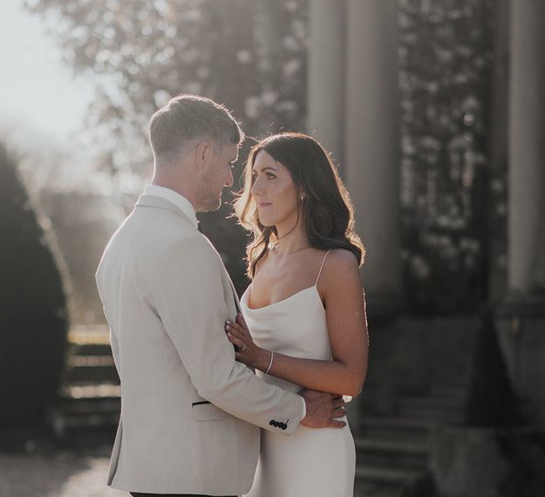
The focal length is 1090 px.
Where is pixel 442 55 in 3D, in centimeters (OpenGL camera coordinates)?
(213, 241, -1363)

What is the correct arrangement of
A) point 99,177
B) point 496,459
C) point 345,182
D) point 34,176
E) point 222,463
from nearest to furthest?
1. point 222,463
2. point 496,459
3. point 345,182
4. point 99,177
5. point 34,176

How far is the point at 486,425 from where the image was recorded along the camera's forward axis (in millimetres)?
9017

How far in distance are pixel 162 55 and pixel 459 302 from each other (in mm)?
4929

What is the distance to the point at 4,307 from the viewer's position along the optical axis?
13.2 metres

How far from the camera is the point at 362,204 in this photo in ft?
37.9

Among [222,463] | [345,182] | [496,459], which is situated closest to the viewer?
[222,463]

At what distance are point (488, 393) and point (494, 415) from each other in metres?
0.19

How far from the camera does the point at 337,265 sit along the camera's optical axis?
132 inches

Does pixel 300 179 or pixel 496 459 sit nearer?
pixel 300 179

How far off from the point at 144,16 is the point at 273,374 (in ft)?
38.0

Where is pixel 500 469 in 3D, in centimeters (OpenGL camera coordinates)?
(183, -178, -870)

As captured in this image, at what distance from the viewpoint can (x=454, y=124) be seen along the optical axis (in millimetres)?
13547

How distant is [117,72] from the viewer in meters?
14.2

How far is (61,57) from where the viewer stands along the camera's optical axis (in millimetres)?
14561

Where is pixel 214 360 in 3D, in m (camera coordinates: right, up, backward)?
(-0.15, -0.30, -2.90)

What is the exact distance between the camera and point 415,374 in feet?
38.3

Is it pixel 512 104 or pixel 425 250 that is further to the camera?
pixel 425 250

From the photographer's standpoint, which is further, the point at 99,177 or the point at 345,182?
the point at 99,177

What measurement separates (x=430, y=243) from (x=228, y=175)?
1034 cm

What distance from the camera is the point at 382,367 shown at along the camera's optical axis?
1156cm

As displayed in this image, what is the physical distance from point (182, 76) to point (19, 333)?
3740 millimetres

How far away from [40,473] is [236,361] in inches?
336
